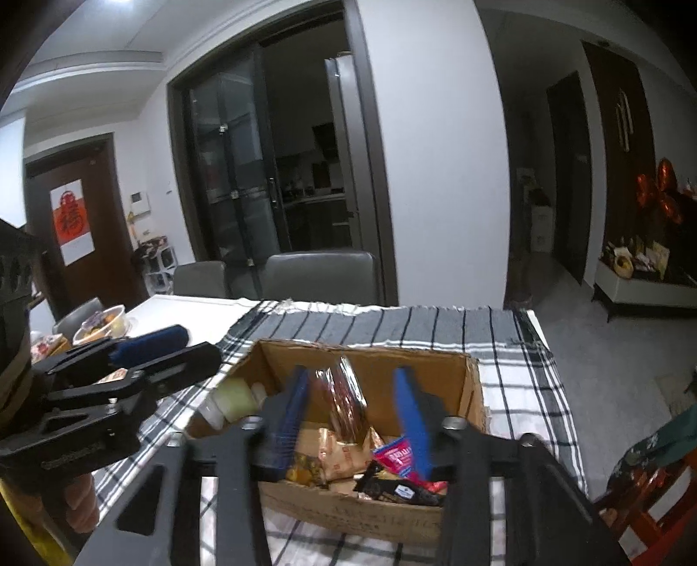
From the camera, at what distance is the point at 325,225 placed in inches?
139.28

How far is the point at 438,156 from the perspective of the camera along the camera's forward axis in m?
1.065

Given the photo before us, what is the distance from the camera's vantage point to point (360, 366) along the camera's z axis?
0.263 meters

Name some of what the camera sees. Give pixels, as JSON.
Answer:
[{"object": "shiny red-and-clear packet", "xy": [344, 399]}]

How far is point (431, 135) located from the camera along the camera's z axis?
3.371 feet

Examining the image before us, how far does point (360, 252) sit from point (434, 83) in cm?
94.6

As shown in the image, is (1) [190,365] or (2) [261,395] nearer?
(1) [190,365]

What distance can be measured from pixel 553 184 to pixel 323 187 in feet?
10.146

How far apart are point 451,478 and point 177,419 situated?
1.582 feet

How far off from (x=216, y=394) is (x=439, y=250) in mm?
1247

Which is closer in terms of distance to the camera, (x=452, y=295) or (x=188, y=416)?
(x=188, y=416)

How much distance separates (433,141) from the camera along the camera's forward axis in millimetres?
1038

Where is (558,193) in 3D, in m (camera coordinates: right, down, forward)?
(2.386, -1.226, 2.253)

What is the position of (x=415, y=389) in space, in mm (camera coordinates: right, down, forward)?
(25, 36, 102)

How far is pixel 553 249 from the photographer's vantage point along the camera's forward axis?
257.9 centimetres

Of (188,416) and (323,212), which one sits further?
(323,212)

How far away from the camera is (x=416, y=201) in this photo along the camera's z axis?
1.206 meters

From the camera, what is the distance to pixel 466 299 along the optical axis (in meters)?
1.355
